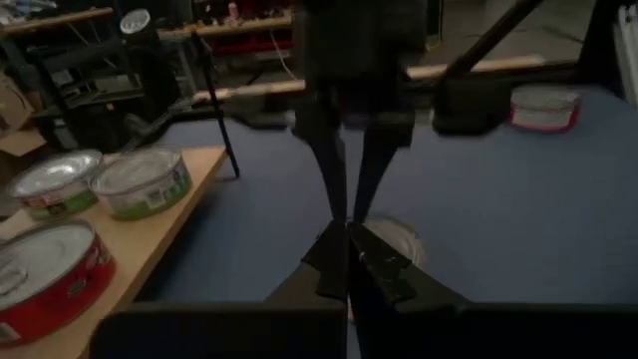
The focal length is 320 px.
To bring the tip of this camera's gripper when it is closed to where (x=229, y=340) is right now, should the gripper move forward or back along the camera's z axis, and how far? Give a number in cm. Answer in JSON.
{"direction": "back", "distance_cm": 7.4}

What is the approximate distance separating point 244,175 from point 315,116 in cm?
23.1

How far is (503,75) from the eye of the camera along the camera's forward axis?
54.3 centimetres

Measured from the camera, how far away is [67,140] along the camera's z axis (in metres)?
2.077

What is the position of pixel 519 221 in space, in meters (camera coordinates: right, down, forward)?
(0.179, 0.035, 0.288)

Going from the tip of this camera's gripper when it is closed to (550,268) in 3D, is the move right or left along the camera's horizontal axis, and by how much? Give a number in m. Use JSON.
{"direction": "right", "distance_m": 0.165}

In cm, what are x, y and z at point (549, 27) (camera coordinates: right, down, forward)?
(268.7, -182.5, 375.3)

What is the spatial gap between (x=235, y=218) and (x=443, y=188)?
0.732 ft

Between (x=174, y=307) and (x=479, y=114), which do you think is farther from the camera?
(x=479, y=114)

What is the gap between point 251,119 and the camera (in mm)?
222

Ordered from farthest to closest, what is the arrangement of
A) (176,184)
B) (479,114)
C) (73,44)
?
(73,44)
(176,184)
(479,114)

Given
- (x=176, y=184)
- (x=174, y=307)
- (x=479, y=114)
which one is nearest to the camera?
(x=174, y=307)

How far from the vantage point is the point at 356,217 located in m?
0.224

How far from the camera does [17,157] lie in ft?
7.812

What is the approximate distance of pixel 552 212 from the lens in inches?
11.43

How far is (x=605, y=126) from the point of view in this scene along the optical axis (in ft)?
1.299

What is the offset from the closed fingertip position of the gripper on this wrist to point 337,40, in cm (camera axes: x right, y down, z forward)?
(-0.2, -9.0, 5.2)

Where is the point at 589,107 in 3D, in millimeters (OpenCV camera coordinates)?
(369, -104, 439)

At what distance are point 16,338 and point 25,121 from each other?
332.8 centimetres

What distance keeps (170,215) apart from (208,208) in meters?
0.077

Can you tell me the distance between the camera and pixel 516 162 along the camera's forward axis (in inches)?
14.26

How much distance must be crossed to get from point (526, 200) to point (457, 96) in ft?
0.592

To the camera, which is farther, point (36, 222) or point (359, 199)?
point (36, 222)

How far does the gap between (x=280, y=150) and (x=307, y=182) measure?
0.336ft

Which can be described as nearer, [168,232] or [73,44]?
[168,232]

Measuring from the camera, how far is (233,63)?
362.6cm

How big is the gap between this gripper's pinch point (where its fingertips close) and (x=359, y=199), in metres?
0.113
